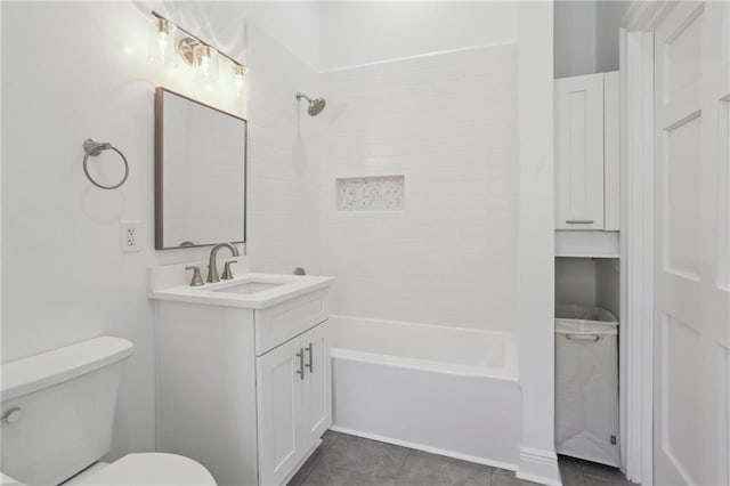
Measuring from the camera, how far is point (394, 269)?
9.48ft

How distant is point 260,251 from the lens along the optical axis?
2307 mm

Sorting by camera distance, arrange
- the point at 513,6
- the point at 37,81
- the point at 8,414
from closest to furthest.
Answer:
1. the point at 8,414
2. the point at 37,81
3. the point at 513,6

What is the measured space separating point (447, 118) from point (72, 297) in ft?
7.97

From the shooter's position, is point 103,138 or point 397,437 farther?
point 397,437

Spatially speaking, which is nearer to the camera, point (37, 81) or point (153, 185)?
point (37, 81)

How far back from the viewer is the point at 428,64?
108 inches

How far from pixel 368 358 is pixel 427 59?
2.17 metres

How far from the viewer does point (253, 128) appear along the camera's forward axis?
2.24m

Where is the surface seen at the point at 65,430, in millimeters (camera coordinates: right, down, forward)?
(-896, 561, 1097)

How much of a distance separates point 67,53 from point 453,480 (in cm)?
238

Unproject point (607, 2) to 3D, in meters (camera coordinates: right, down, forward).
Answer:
(1.46, -1.44, 2.20)

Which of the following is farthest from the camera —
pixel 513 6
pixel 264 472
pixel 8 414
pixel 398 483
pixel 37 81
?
pixel 513 6

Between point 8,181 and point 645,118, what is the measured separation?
8.27ft

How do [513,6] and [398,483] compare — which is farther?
[513,6]

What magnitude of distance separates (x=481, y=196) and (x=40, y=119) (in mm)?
2382

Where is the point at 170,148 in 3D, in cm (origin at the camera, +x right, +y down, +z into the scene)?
(-89, -43, 167)

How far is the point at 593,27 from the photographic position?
2432 mm

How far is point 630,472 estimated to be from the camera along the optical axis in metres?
1.78

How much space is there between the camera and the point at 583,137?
1.90 metres

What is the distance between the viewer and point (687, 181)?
1.43 meters

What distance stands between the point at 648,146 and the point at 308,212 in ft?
7.00

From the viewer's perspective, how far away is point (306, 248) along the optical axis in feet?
9.36
